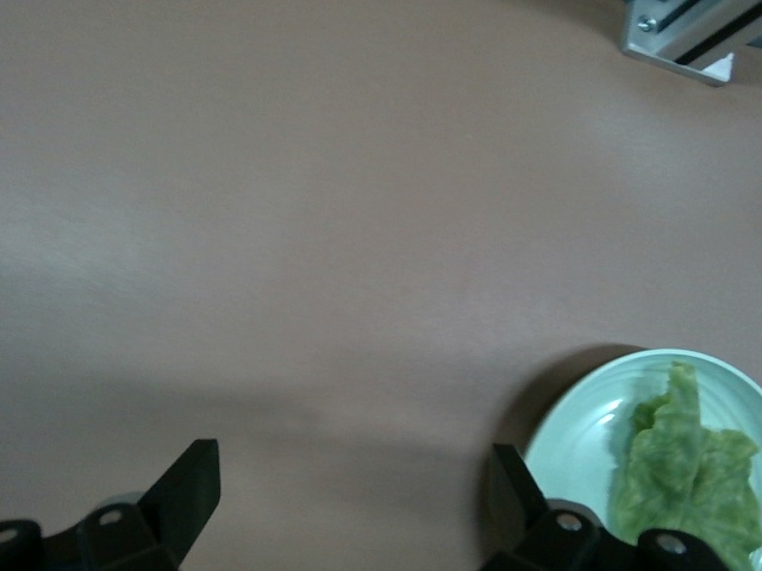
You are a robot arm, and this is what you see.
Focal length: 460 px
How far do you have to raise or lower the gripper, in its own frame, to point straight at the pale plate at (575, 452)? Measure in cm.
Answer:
Down 4.9 cm.
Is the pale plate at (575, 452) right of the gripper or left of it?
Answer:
Right.
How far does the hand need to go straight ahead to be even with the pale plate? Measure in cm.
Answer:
Around 11.8 cm.
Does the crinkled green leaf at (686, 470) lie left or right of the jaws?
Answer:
Right.
